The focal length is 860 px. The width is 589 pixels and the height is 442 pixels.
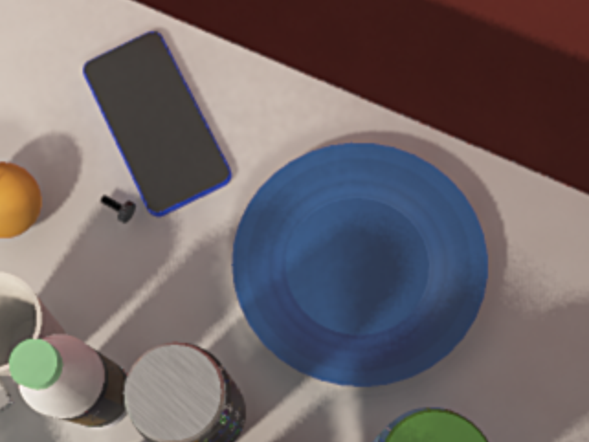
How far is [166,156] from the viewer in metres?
0.722

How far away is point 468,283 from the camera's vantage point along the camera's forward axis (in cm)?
67.6

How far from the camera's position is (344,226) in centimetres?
70.4

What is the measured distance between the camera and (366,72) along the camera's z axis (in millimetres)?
1172
